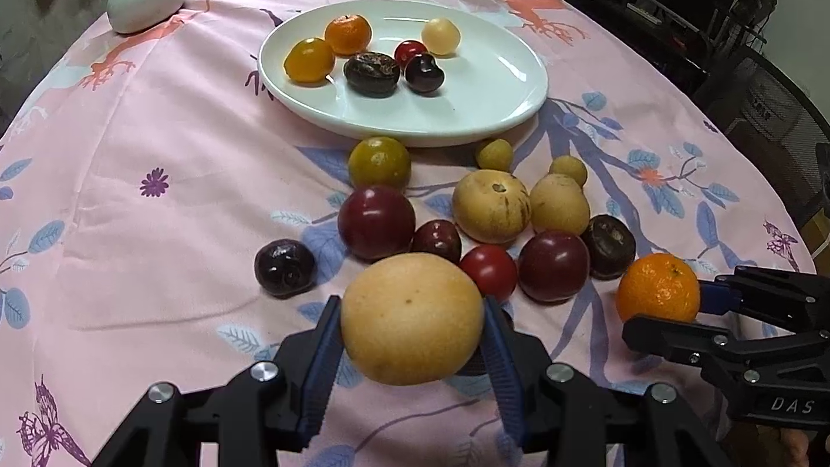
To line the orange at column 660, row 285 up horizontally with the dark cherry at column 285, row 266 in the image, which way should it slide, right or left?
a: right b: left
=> b
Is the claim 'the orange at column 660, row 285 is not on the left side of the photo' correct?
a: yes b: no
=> a
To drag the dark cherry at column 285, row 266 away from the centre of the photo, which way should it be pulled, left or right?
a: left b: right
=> a
